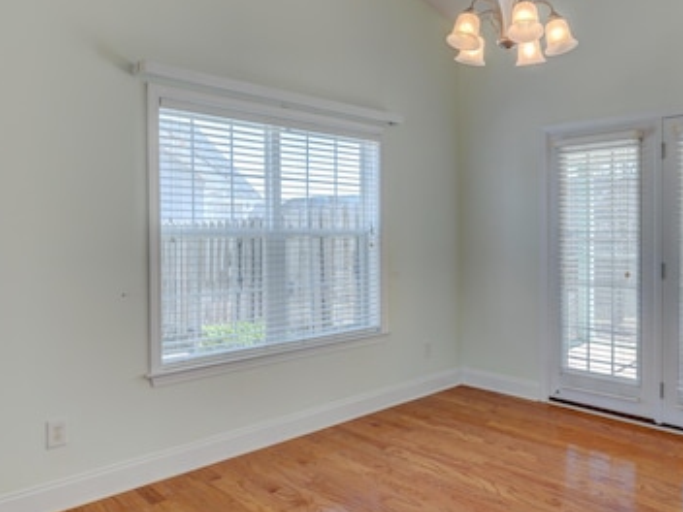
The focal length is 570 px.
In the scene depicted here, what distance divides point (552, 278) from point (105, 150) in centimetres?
293

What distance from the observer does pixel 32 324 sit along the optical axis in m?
2.86

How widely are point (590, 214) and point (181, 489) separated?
3013 mm

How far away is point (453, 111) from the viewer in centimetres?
460

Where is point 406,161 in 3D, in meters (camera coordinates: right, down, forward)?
(0.51, -0.71, 4.26)

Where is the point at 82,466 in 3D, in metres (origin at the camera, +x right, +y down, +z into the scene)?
(-1.20, 1.01, 2.98)

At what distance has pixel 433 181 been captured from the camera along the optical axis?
4.45 m

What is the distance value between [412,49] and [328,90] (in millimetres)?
920

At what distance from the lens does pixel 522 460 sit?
122 inches

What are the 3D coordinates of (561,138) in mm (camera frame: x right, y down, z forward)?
(1606, -855, 3899)

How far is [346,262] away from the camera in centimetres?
396

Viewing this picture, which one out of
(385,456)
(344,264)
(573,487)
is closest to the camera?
(573,487)

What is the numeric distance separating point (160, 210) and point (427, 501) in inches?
78.8

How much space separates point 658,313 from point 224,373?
2.71 m

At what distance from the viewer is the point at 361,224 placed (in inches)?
158

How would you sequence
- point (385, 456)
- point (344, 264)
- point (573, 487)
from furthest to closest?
point (344, 264) → point (385, 456) → point (573, 487)

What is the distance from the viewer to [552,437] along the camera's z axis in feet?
11.2

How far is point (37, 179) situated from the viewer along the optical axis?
2.86 m

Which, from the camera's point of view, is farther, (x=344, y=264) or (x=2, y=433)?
(x=344, y=264)

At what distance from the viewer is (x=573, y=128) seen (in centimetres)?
381

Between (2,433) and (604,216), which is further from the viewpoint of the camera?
(604,216)

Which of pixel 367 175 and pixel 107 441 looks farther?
pixel 367 175

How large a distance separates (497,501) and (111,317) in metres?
2.10
